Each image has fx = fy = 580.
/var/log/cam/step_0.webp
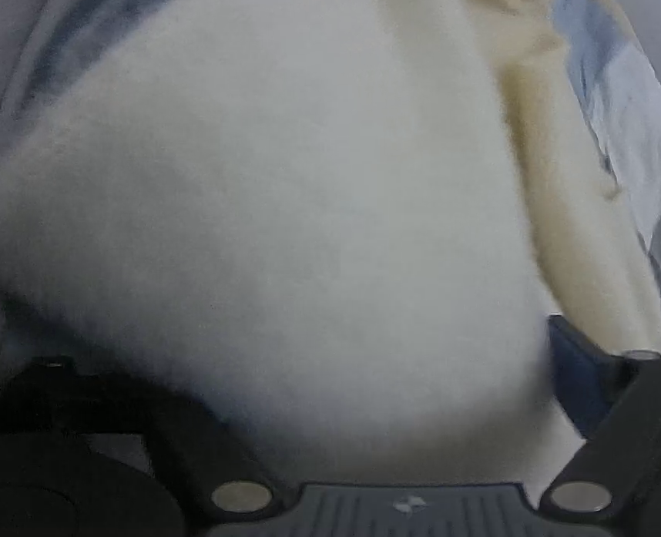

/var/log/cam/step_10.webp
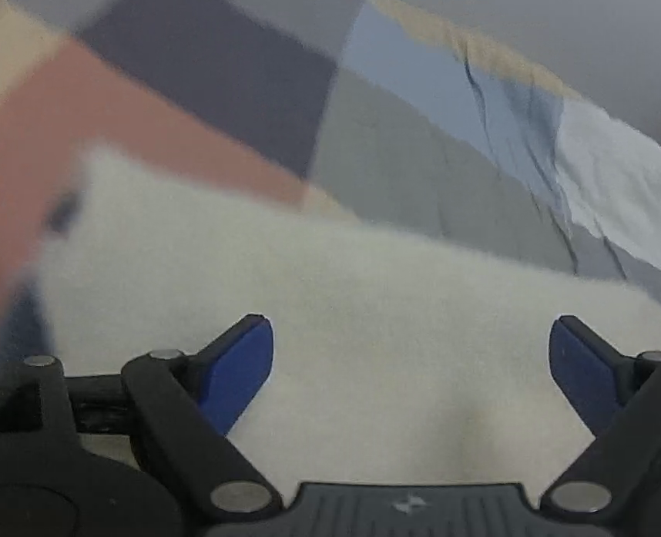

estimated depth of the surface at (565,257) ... 0.467 meters
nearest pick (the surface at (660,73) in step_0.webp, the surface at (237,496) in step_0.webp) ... the surface at (237,496) in step_0.webp
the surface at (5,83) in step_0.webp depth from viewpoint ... 0.119 meters
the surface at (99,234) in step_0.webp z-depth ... 0.095 meters
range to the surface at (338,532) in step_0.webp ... 0.060 meters
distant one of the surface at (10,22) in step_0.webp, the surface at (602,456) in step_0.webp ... the surface at (10,22) in step_0.webp
